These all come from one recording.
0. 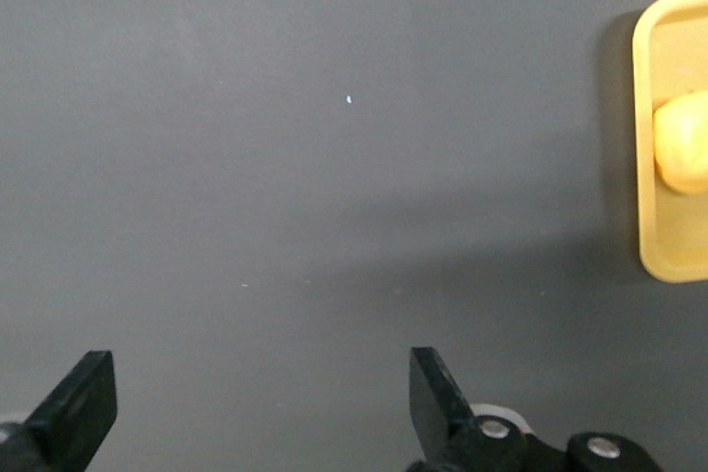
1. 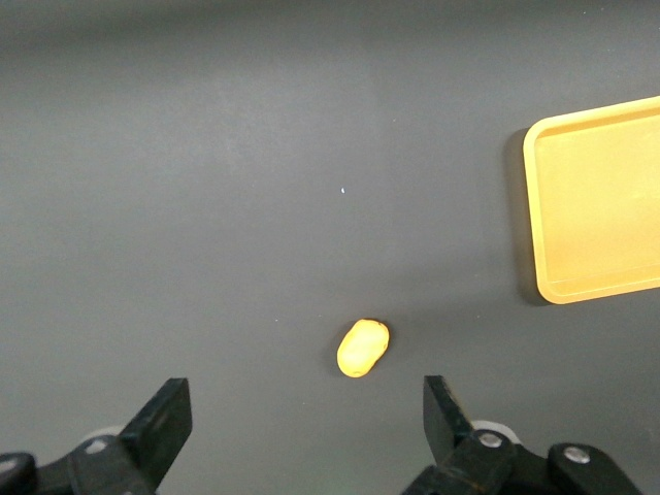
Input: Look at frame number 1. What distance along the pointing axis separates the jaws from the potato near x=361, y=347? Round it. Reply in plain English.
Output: The fingertips would come level with the potato near x=361, y=347 after a forward move of 41 centimeters.
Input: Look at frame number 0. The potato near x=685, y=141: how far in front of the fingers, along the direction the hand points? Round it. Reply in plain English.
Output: Along the gripper's pointing direction, the potato near x=685, y=141 lies ahead of the fingertips by 27 centimeters.
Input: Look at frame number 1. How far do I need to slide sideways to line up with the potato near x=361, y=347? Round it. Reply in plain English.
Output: The TCP must translate sideways to align with the potato near x=361, y=347, by 5 centimeters right.
